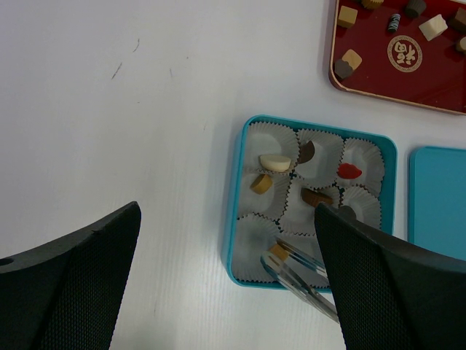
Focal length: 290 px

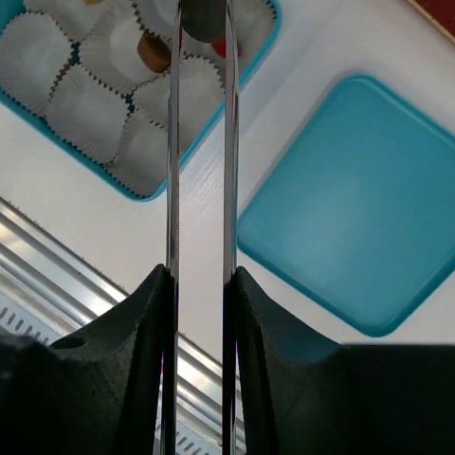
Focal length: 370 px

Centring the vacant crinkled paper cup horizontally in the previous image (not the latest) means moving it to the left.
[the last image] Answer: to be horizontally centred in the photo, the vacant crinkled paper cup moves right.
